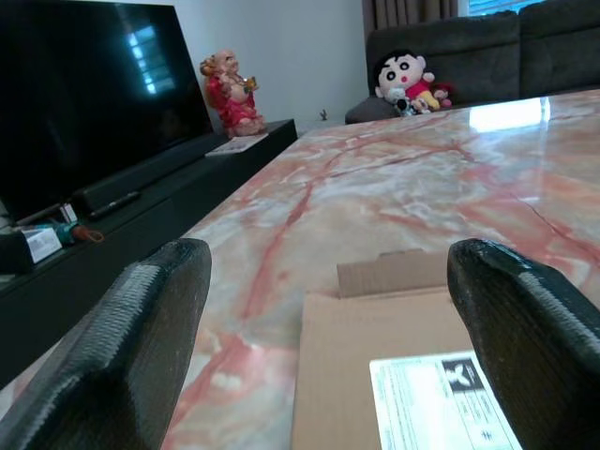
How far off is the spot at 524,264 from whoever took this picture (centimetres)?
7.6 centimetres

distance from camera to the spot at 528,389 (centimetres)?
6.9 centimetres

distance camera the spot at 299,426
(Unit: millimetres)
195 millimetres

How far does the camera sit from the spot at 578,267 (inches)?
10.8 inches

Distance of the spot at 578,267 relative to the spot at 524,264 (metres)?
0.253 metres

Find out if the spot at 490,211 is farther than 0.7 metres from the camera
no

